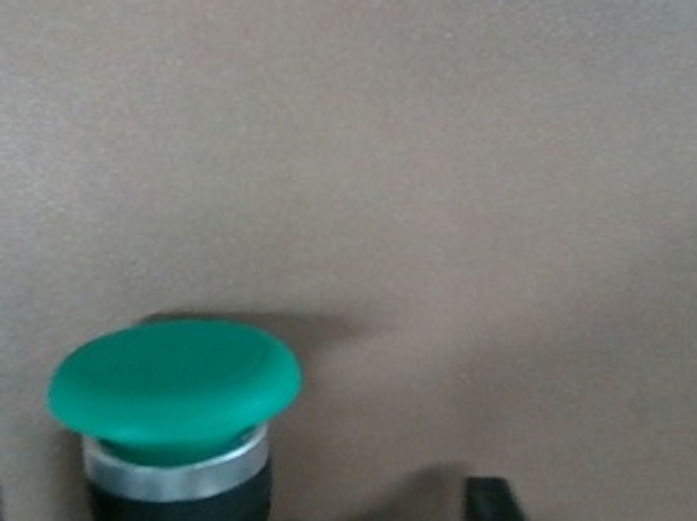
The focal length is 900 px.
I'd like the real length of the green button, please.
3.7 cm
